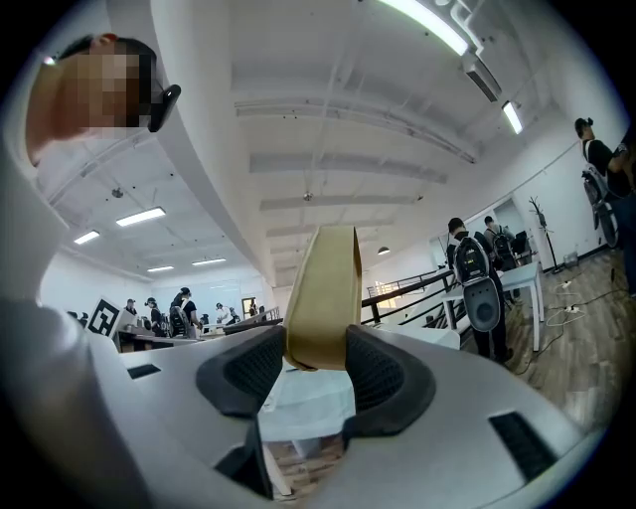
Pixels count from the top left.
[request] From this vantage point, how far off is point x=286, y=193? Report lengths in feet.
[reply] Approximately 12.1 feet.
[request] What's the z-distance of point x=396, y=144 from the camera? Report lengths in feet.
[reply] Point x=396, y=144 sits about 8.5 feet away.
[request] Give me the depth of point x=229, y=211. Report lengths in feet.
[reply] Around 5.1 feet.
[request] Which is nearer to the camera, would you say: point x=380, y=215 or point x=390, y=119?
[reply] Point x=390, y=119 sits closer.
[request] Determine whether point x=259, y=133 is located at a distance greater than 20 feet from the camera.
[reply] No
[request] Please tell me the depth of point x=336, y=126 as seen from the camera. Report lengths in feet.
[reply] About 6.9 feet.
